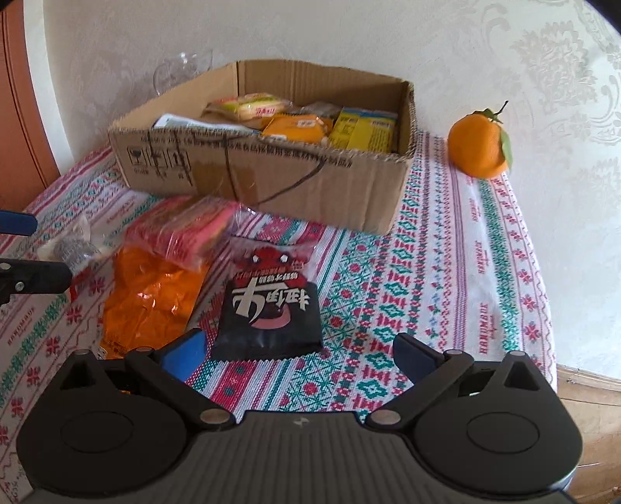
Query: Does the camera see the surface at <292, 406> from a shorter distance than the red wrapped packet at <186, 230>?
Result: Yes
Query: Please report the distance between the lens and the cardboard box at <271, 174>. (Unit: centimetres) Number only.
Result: 18.7
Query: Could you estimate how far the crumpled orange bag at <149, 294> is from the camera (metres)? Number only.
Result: 0.147
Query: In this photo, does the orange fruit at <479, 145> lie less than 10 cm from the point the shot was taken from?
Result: No
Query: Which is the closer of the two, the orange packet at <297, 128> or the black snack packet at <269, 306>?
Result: black snack packet
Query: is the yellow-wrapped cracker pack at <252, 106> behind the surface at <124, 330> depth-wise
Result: Yes
